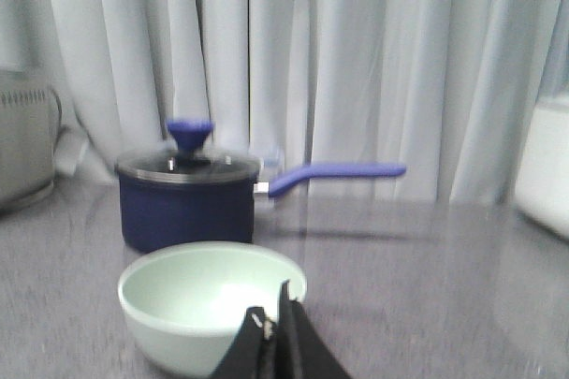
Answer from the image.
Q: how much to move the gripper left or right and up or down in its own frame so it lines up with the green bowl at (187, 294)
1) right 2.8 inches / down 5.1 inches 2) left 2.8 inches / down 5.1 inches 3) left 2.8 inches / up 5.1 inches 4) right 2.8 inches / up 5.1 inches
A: 2
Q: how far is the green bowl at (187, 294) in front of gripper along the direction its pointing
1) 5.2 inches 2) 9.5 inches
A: 2
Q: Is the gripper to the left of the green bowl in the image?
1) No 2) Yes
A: 1
